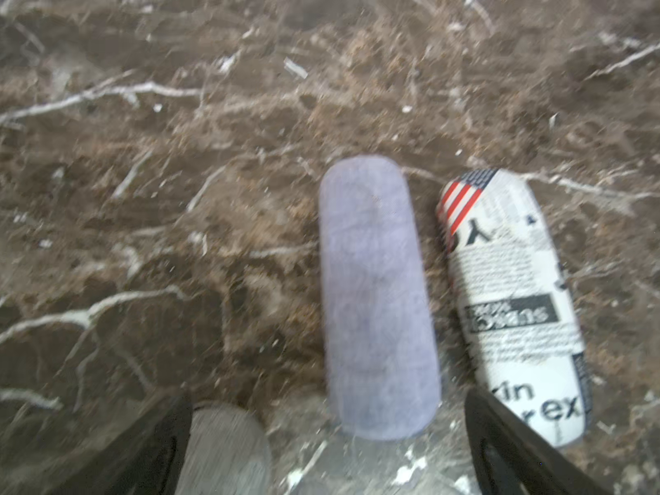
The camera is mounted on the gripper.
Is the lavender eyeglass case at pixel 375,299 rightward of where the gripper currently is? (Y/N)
Y
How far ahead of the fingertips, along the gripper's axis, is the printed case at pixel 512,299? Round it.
About 7 cm.
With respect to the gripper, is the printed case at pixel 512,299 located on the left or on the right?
Pretty sure it's right.
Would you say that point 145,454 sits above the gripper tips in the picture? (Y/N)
N.
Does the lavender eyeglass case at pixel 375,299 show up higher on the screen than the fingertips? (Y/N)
Y.
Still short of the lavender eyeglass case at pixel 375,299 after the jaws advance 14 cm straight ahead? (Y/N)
N
